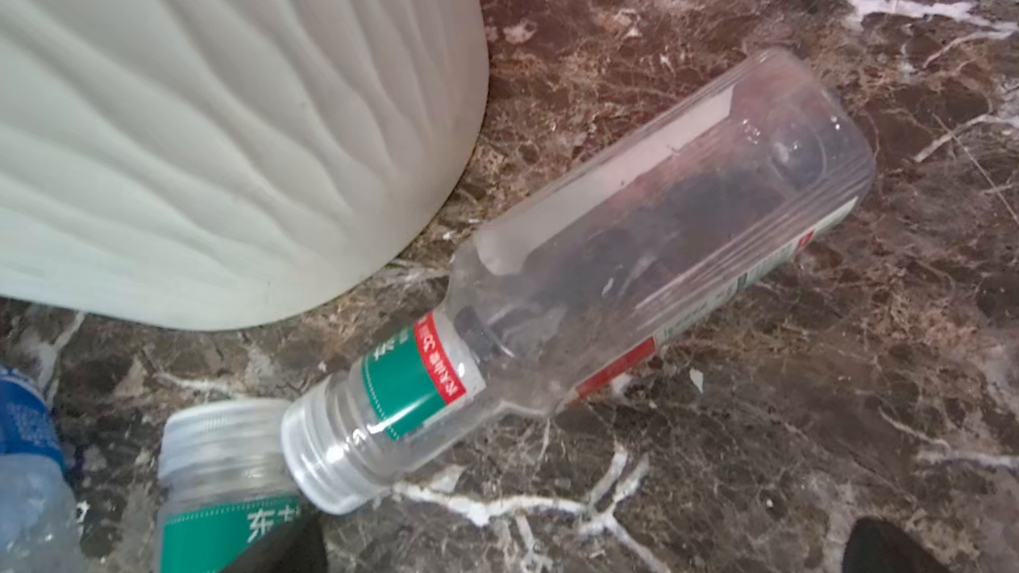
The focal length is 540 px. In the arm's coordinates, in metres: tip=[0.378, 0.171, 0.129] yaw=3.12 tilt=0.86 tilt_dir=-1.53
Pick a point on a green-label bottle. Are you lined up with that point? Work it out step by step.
Green-label bottle: at (222, 495)
Where the gripper would land if lowered vertically: (595, 514)
Error right in the image ≈ -0.112 m
Error up in the image ≈ 0.007 m
Image right, in the arm's axes = (cos(yaw), sin(yaw)) = (cos(3.12), sin(3.12)) = (-1.000, 0.022)
Image up, in the arm's axes = (-sin(yaw), cos(yaw)) = (-0.022, -1.000)
Move = error right × image right + error up × image up = -0.112 × (-1.000, 0.022) + 0.007 × (-0.022, -1.000) = (0.112, -0.009) m
Goal = tip + move = (0.378, 0.171) + (0.112, -0.009) = (0.490, 0.162) m
Length of the move = √(0.112² + (-0.009)²) = 0.112 m
Lined up (within 0.02 m)? 0.112 ≥ 0.02, so no
